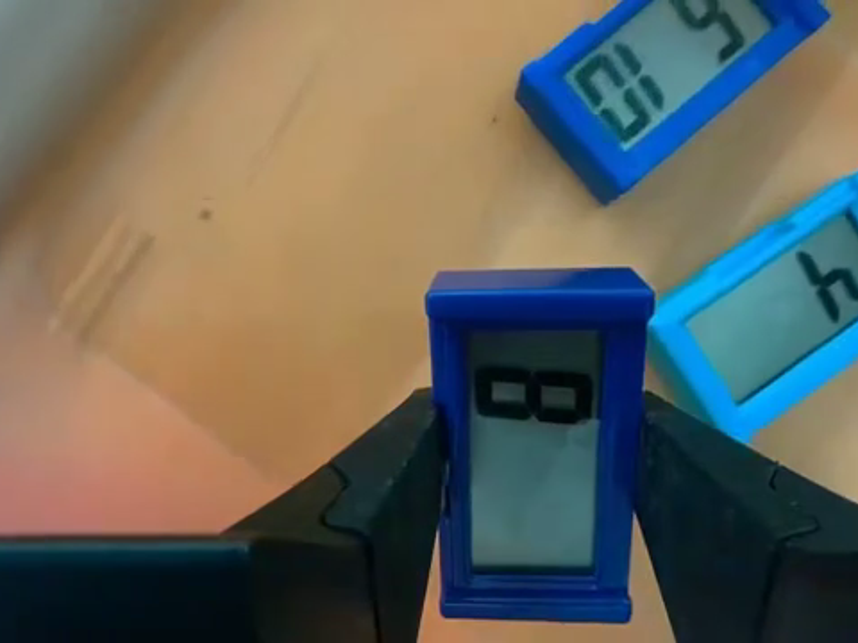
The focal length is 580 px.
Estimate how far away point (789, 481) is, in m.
0.071
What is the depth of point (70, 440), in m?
0.132
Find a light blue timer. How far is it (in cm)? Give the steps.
Pixel: (798, 306)
Edges: (745, 242), (837, 372)
Apparent size = sqrt((837 - 745)**2 + (372 - 242)**2) = 159 px
True size ~ 3.5 cm
Distance from the camera = focal length * true size / apparent size = 580 * 3.5 / 159 = 12.8 cm
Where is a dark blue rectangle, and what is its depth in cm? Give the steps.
Pixel: (540, 438)
Edges: (447, 445), (639, 445)
Apparent size = 639 - 447 = 192 px
True size ~ 3.1 cm
Distance from the camera = focal length * true size / apparent size = 580 * 3.1 / 192 = 9.4 cm
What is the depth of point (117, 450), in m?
0.132
